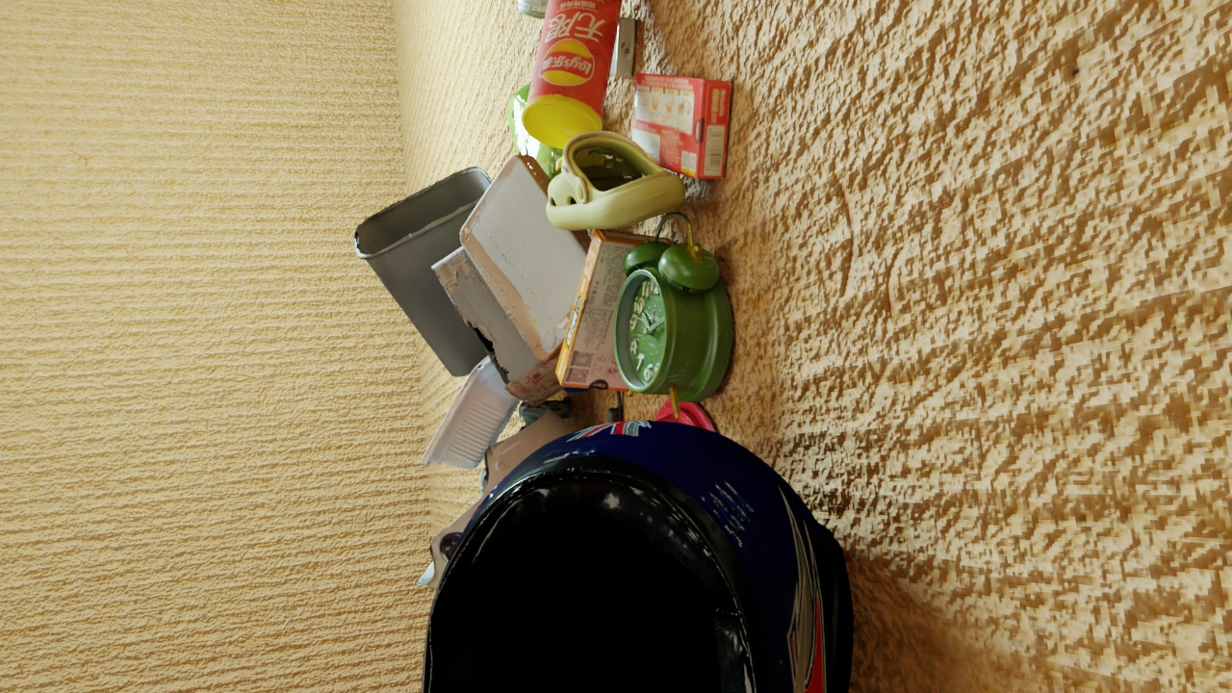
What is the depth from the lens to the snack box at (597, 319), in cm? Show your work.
Edges: (615, 230), (590, 388)
Physical size parallel to the image plane ≈ 14.6 cm
Size in the image = √((615 − 590)² + (388 − 230)²) = 160 px
Focal length ≈ 880 px
Distance from the camera = focal length × physical size / size in the image = 880 × 14.6 / 160 = 80.3 cm
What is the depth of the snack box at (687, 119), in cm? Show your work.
Edges: (683, 76), (683, 175)
Physical size parallel to the image plane ≈ 8.3 cm
Size in the image = 175 − 76 = 99 px
Distance from the camera = focal length × physical size / size in the image = 880 × 8.3 / 99 = 73.8 cm
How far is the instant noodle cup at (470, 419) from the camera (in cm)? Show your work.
Edges: (489, 357), (424, 465)
Physical size parallel to the image plane ≈ 15.1 cm
Size in the image = √((489 − 424)² + (465 − 357)²) = 126 px
Distance from the camera = focal length × physical size / size in the image = 880 × 15.1 / 126 = 105.5 cm
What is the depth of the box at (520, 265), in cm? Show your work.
Edges: (515, 156), (537, 404)
Physical size parallel to the image plane ≈ 26.6 cm
Size in the image = √((537 − 515)² + (404 − 156)²) = 249 px
Distance from the camera = focal length × physical size / size in the image = 880 × 26.6 / 249 = 94.0 cm
